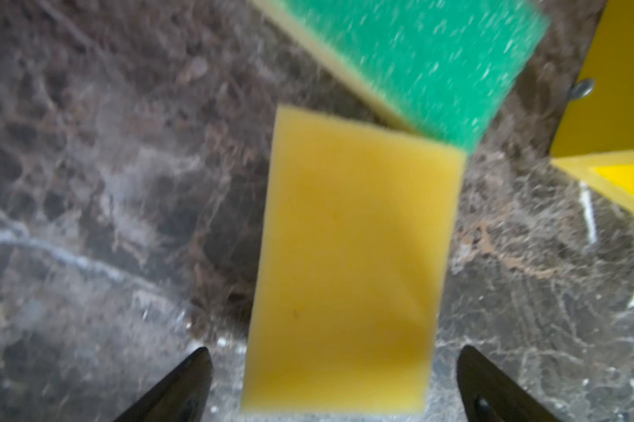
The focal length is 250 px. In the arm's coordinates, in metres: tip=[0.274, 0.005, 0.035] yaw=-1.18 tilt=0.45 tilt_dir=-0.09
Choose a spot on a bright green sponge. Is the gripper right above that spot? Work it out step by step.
Bright green sponge: at (430, 59)
Going straight down, the gripper lands at: (330, 362)
Error right in the picture ≈ 0.041 m
Error up in the picture ≈ 0.108 m
Picture right, in the arm's axes = (cos(yaw), sin(yaw)) = (cos(-1.18), sin(-1.18)) = (0.381, -0.925)
Picture up, in the arm's axes = (-sin(yaw), cos(yaw)) = (0.925, 0.381)
Move = error right × picture right + error up × picture up = 0.041 × (0.381, -0.925) + 0.108 × (0.925, 0.381) = (0.116, 0.003) m
New position = tip + move = (0.274, 0.005) + (0.116, 0.003) = (0.390, 0.008) m
Distance to move = √(0.116² + 0.003²) = 0.116 m
Lined up (within 0.02 m)? 0.116 ≥ 0.02, so no
